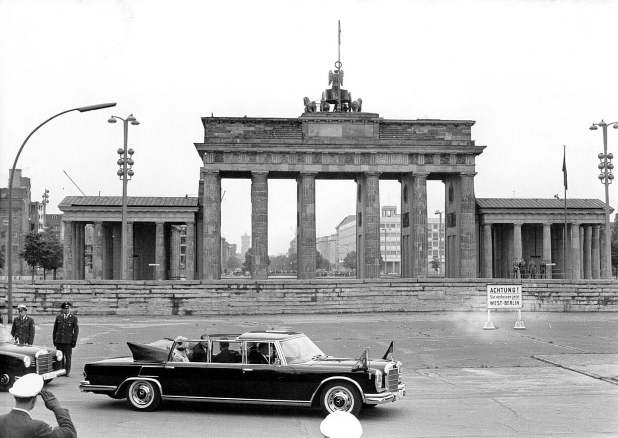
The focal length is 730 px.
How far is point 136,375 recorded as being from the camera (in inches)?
555

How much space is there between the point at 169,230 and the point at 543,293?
4082cm

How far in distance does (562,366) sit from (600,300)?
23.1 metres

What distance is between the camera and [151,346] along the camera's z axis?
14641 millimetres

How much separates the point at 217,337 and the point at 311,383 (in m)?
2.37

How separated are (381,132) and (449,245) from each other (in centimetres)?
1255

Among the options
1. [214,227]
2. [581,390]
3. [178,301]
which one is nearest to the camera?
[581,390]

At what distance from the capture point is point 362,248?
208ft

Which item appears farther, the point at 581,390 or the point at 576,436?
the point at 581,390

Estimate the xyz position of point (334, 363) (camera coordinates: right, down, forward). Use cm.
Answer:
(48, 274, 1380)

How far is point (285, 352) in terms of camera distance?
45.5 feet

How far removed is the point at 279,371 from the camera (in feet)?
44.5

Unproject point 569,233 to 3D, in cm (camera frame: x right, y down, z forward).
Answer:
(2425, 134, 6769)

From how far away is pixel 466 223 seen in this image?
62344 millimetres

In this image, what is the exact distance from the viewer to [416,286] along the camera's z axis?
41781 millimetres

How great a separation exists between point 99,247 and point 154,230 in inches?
214

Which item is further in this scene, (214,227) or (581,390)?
(214,227)

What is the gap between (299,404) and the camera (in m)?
13.4

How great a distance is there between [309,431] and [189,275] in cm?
4986

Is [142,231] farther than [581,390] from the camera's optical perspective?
Yes

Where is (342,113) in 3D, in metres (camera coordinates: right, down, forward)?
(2.81, -8.96, 61.94)

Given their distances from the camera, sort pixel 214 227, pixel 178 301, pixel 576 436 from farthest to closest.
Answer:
pixel 214 227 > pixel 178 301 > pixel 576 436

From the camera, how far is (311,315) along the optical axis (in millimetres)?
39594
